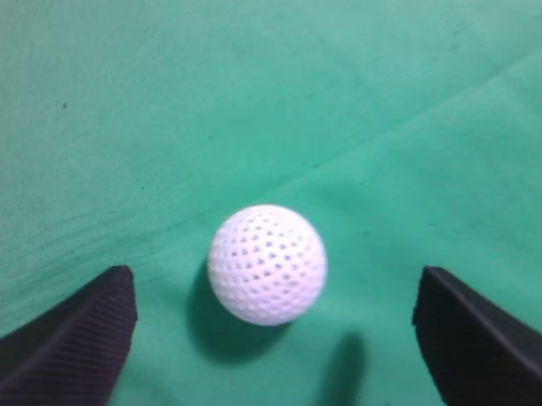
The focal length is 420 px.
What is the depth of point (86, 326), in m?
0.084
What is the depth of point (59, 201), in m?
0.167
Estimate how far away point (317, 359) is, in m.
0.166
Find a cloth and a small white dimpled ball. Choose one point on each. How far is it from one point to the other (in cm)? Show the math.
Cloth: pixel (383, 118), depth ≈ 17.0 cm
Small white dimpled ball: pixel (268, 258), depth ≈ 12.6 cm
Offset across the image ≈ 6.8 cm
Depth offset = 17.0 − 12.6 = 4.4 cm
Distance = √(offset across the image² + depth offset²) = √(6.8² + 4.4²) = 8.1 cm
